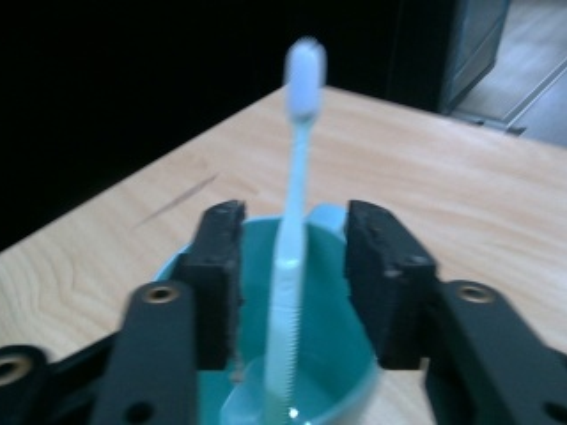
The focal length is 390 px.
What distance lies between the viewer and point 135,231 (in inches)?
12.30

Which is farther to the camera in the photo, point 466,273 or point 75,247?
point 75,247

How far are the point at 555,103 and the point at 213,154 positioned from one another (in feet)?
5.612

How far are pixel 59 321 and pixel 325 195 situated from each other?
21.7 cm

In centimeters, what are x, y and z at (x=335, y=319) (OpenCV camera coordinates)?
(2.4, 4.9, 17.8)

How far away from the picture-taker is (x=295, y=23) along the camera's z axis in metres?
1.223

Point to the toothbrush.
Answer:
[291,239]

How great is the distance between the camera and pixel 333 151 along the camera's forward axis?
14.41 inches

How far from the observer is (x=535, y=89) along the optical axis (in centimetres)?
168.1

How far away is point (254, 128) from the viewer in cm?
41.7

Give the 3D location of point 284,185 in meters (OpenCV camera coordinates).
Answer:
(0.000, -0.024, 0.336)

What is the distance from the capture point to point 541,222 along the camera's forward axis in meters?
0.276

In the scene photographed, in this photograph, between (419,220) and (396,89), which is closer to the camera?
(419,220)

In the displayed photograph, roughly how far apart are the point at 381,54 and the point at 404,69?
0.111m

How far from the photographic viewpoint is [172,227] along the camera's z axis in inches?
12.26

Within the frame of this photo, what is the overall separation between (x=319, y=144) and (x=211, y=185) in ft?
0.372

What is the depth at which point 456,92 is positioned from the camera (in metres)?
1.563

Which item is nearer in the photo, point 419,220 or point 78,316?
point 78,316
